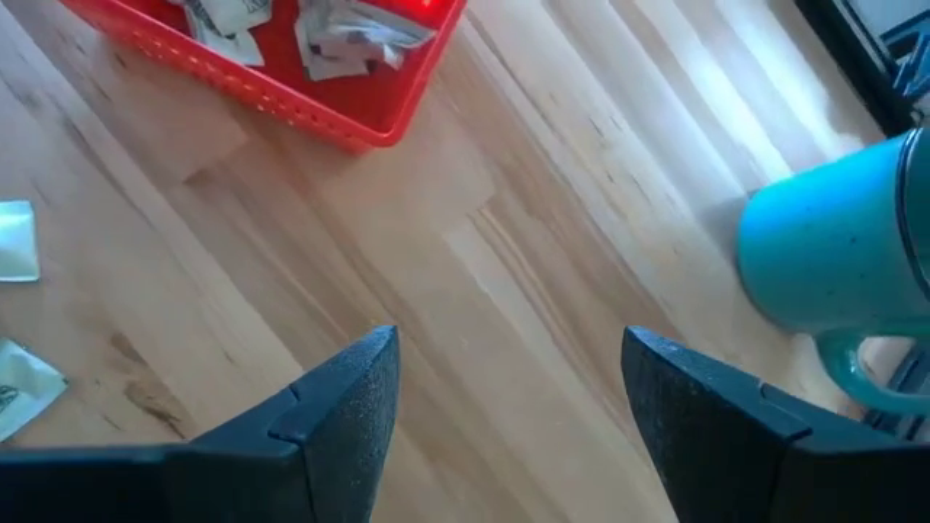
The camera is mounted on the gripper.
Which is closer to the gripper's jaws: the red basket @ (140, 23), or the crinkled packet @ (34, 384)?
Answer:
the red basket
